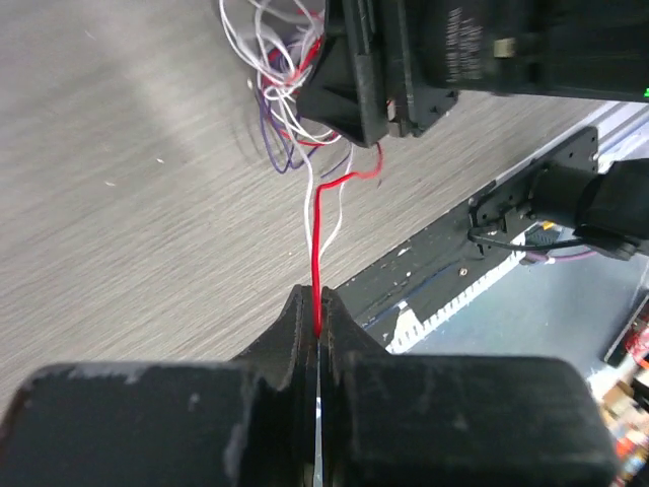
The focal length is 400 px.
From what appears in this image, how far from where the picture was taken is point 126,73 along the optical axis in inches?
9.33

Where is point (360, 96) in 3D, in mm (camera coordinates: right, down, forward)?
(18, -75, 201)

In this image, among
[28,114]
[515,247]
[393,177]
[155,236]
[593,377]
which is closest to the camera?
[28,114]

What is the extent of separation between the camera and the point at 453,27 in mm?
168

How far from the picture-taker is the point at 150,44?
0.779 ft

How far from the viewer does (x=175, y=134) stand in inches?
10.29

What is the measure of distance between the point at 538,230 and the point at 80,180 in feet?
1.577

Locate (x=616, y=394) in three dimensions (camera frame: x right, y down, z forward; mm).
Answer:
(588, 300, 797)

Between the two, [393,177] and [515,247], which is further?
[515,247]

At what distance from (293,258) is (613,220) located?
28.2 centimetres

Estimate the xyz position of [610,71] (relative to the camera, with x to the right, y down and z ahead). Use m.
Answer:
(0.103, -0.063, 0.143)

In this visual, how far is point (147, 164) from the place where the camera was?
0.259 meters

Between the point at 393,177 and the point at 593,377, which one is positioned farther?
the point at 593,377

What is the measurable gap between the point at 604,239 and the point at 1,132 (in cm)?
46.0

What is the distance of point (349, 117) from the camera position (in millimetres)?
239

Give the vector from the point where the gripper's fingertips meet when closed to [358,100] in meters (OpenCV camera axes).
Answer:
(0.020, -0.092, 0.054)

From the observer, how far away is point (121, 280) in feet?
0.906

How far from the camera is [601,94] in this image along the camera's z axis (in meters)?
0.151

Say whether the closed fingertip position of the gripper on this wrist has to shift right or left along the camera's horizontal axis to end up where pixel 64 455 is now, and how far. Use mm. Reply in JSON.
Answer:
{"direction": "left", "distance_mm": 16}

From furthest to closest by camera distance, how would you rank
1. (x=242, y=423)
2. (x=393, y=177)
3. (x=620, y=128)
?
(x=620, y=128), (x=393, y=177), (x=242, y=423)

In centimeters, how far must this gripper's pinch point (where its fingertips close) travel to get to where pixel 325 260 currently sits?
20.4

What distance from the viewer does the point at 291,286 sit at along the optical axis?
34.7 cm

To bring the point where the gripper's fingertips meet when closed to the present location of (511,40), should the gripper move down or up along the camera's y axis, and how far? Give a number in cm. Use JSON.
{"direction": "up", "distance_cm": 10.0}

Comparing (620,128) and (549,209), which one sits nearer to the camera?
(549,209)

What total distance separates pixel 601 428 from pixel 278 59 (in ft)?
0.947

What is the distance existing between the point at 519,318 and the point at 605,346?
30.2 cm
